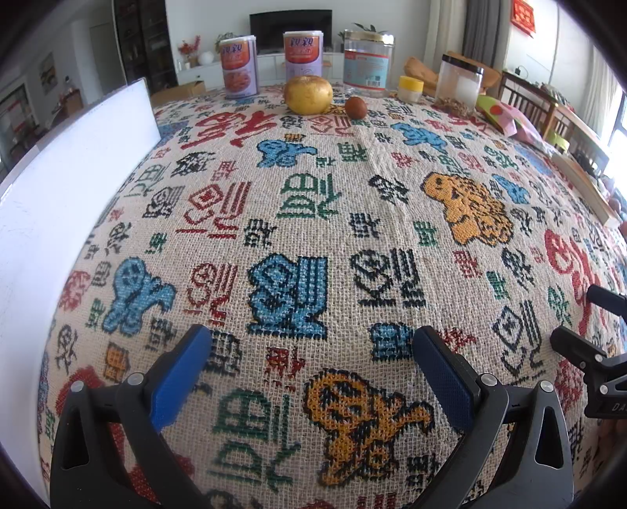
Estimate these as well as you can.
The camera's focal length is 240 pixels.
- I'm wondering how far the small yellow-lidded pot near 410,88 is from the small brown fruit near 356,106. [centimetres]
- About 18.1 cm
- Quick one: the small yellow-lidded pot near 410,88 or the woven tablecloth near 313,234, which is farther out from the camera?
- The small yellow-lidded pot
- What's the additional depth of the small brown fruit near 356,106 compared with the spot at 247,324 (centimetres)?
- About 13.7 cm
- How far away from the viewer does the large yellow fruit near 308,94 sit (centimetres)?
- About 24.5 cm
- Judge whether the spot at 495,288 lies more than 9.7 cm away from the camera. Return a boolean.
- True
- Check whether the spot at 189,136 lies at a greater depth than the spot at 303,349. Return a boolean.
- True
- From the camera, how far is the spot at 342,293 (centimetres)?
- About 12.7 cm
